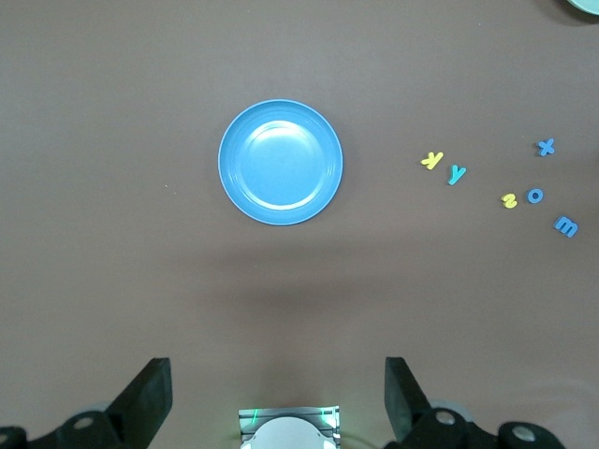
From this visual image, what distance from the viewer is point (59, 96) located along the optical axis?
57.4cm

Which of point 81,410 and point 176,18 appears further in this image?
point 81,410

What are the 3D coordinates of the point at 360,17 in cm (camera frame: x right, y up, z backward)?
(9.0, 32.5, -55.3)

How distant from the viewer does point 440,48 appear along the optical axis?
0.563m

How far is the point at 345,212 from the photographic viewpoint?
61.7cm

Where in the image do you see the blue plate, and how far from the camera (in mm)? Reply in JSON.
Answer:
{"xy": [281, 163], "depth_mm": 591}

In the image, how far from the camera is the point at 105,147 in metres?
0.591

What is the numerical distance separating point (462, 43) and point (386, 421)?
27.07 inches

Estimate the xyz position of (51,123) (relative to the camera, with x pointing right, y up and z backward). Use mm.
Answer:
(-407, 171, -582)

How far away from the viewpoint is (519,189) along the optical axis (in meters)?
0.611

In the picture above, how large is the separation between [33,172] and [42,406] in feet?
1.469

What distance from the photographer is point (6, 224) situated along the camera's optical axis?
616mm

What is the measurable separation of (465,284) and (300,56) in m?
0.479

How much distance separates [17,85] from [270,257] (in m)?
0.488

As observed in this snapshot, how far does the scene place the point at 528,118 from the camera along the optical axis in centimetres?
58.6

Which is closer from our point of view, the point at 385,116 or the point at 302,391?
the point at 385,116

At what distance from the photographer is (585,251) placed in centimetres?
63.4

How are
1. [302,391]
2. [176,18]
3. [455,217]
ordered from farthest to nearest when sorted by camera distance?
[302,391], [455,217], [176,18]
